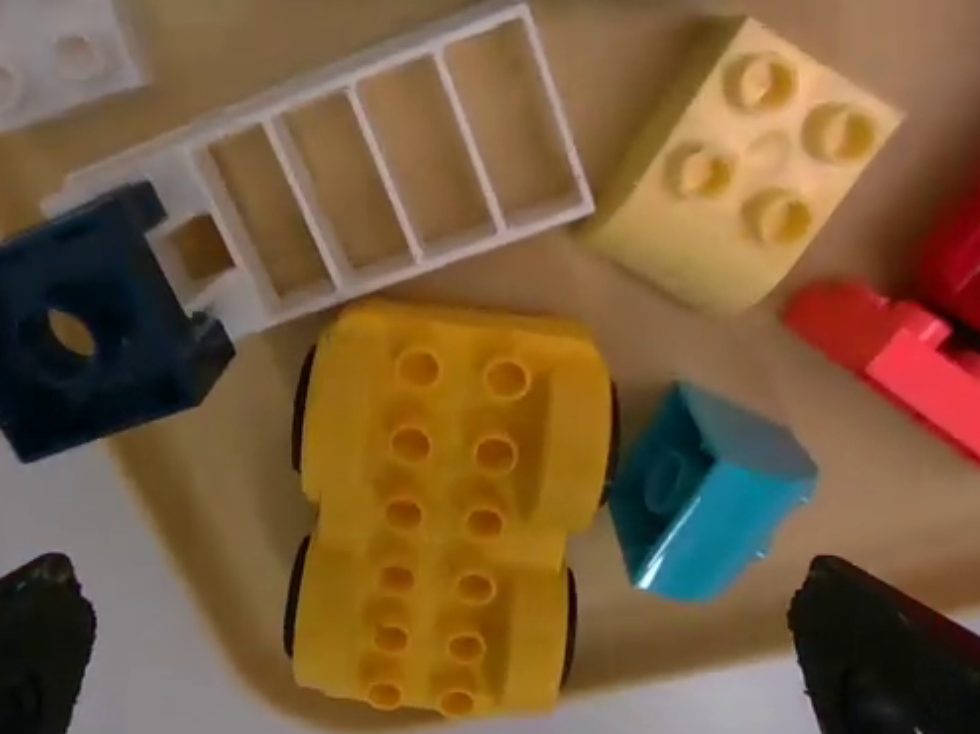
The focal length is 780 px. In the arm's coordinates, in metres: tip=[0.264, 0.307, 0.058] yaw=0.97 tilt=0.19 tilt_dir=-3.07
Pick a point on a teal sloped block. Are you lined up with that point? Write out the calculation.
Teal sloped block: pixel (707, 490)
Going straight down, the gripper lands at: (469, 416)
Error right in the picture: about 0.045 m
Error up in the picture: about -0.015 m
Picture right, in the arm's axes = (cos(yaw), sin(yaw)) = (cos(0.97), sin(0.97)) = (0.565, 0.825)
Picture up, in the arm's axes = (-sin(yaw), cos(yaw)) = (-0.825, 0.565)
Move = error right * picture right + error up * picture up = 0.045 * (0.565, 0.825) + (-0.015) * (-0.825, 0.565) = (0.038, 0.029) m
Target = tip + move = (0.264, 0.307) + (0.038, 0.029) = (0.302, 0.336) m
Length of the move = sqrt(0.038^2 + 0.029^2) = 0.048 m
Lined up (within 0.02 m)? 0.048 >= 0.02, so no
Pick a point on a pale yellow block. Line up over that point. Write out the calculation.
Pale yellow block: pixel (742, 163)
Going straight down, the gripper lands at: (469, 416)
Error right in the picture: about 0.046 m
Error up in the picture: about 0.046 m
Picture right, in the arm's axes = (cos(yaw), sin(yaw)) = (cos(0.97), sin(0.97)) = (0.565, 0.825)
Picture up, in the arm's axes = (-sin(yaw), cos(yaw)) = (-0.825, 0.565)
Move = error right * picture right + error up * picture up = 0.046 * (0.565, 0.825) + 0.046 * (-0.825, 0.565) = (-0.012, 0.064) m
Target = tip + move = (0.264, 0.307) + (-0.012, 0.064) = (0.252, 0.371) m
Length of the move = sqrt((-0.012)^2 + 0.064^2) = 0.065 m
Lined up to begin with (within 0.02 m)? 0.065 >= 0.02, so no
